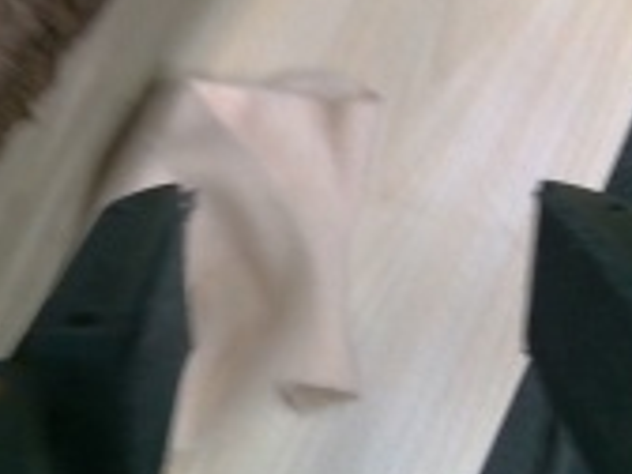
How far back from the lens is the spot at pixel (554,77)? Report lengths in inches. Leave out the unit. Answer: 10.8
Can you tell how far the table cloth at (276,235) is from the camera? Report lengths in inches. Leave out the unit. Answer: 9.3
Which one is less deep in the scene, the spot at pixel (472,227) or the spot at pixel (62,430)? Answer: spot at pixel (62,430)
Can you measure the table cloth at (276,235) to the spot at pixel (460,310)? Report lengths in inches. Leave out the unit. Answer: 2.6
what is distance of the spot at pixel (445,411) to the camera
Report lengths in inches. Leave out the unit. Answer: 10.1
